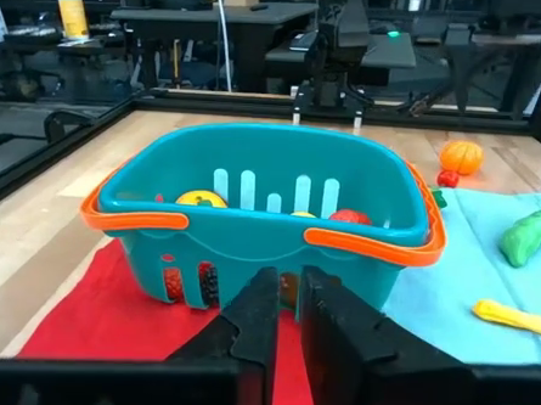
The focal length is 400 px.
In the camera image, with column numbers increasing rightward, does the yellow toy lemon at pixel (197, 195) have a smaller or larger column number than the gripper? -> Smaller.
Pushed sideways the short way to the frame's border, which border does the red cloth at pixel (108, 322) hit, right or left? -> Left.
